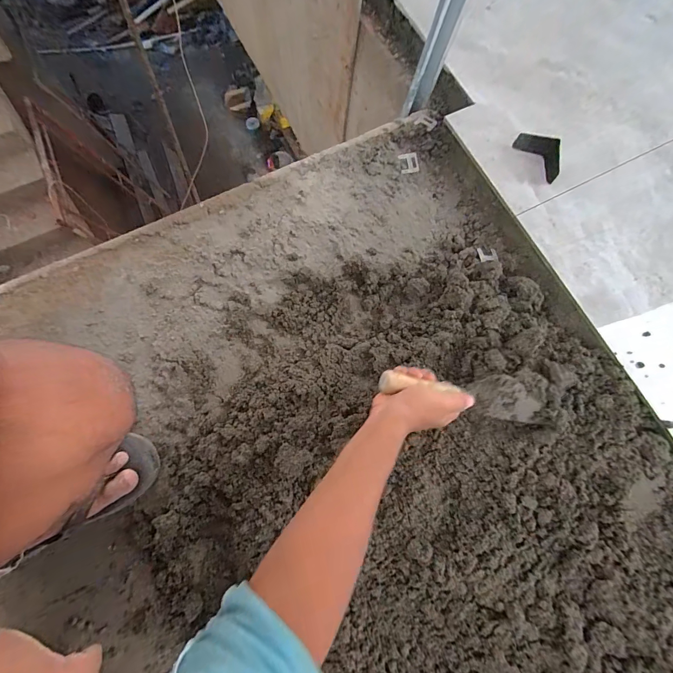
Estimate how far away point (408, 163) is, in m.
0.69
